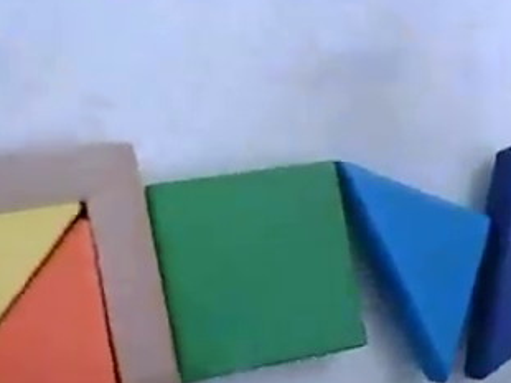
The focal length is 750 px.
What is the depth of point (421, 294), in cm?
13.6
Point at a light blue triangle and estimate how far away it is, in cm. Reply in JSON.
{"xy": [424, 243], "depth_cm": 13.7}
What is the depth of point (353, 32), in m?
0.140
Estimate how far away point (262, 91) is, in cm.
13.6
